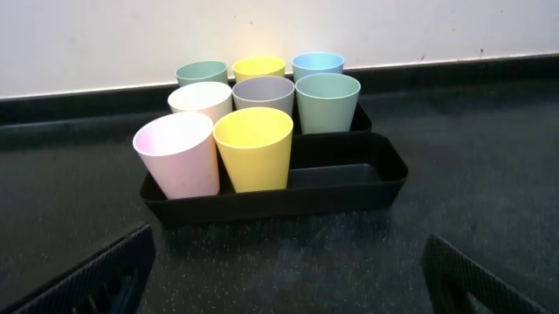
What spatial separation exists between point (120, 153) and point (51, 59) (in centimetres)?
20.6

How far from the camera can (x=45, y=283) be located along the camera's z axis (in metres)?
0.061

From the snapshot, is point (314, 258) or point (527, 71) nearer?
point (314, 258)

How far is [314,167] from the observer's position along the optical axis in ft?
1.120

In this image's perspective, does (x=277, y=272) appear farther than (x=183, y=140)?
No

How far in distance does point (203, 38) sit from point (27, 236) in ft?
1.099

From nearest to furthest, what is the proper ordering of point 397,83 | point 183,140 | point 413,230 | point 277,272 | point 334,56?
point 277,272 < point 413,230 < point 183,140 < point 334,56 < point 397,83

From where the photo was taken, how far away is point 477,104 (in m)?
0.459

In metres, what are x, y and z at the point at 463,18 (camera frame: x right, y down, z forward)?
(0.299, -0.219, 0.441)

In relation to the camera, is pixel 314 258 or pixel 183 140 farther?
pixel 183 140

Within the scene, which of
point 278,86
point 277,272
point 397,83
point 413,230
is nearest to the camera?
point 277,272

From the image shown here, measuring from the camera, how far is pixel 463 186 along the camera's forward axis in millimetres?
309

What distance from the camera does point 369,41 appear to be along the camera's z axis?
449 millimetres

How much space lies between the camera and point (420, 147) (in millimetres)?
371

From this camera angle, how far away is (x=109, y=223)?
30.1cm

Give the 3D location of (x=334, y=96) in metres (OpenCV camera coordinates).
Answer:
(0.079, -0.080, 0.367)

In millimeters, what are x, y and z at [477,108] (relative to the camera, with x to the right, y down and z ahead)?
(326, -79, 448)

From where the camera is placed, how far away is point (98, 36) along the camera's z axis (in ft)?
1.405

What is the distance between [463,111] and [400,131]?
0.128 m

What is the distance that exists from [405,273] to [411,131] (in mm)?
237

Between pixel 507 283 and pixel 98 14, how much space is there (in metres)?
0.523

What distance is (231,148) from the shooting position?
0.783ft

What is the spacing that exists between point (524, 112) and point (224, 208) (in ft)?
1.553
